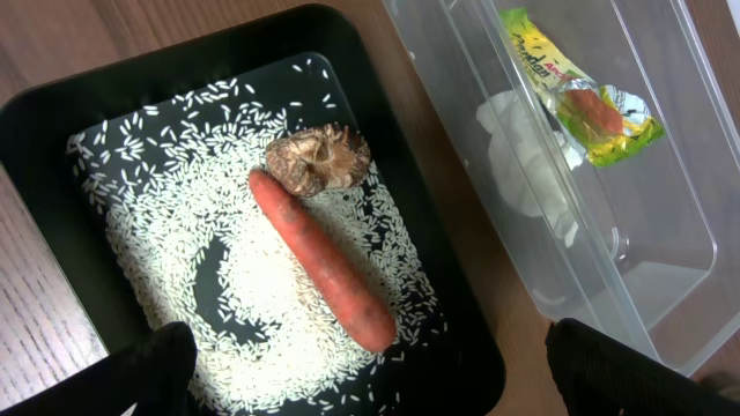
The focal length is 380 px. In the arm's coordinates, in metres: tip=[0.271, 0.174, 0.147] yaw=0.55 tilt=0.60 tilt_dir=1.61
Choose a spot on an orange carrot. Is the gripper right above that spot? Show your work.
Orange carrot: at (359, 307)
Where the gripper would land: (294, 274)
Gap right in the picture ≈ 0.033 m
Gap up in the picture ≈ -0.018 m
Picture right, in the arm's axes = (cos(yaw), sin(yaw)) = (cos(0.55), sin(0.55)) = (0.853, 0.523)
Picture up, in the arm's axes = (-sin(yaw), cos(yaw)) = (-0.523, 0.853)
Move = gap right * picture right + gap up * picture up = 0.033 * (0.853, 0.523) + (-0.018) * (-0.523, 0.853) = (0.038, 0.002) m
New position = tip + move = (0.271, 0.174) + (0.038, 0.002) = (0.309, 0.176) m
Distance to move = sqrt(0.038^2 + 0.002^2) = 0.038 m
Lined up (within 0.02 m)? 0.038 >= 0.02, so no
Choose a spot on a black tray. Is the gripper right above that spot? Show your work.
Black tray: at (458, 385)
Where the gripper would land: (294, 274)
Gap right in the picture ≈ 0.113 m
Gap up in the picture ≈ -0.081 m
Picture right, in the arm's axes = (cos(yaw), sin(yaw)) = (cos(0.55), sin(0.55)) = (0.853, 0.523)
Picture up, in the arm's axes = (-sin(yaw), cos(yaw)) = (-0.523, 0.853)
Move = gap right * picture right + gap up * picture up = 0.113 * (0.853, 0.523) + (-0.081) * (-0.523, 0.853) = (0.139, -0.010) m
New position = tip + move = (0.271, 0.174) + (0.139, -0.010) = (0.410, 0.164) m
Distance to move = sqrt(0.139^2 + (-0.010)^2) = 0.139 m
Lined up (within 0.02 m)? 0.139 >= 0.02, so no
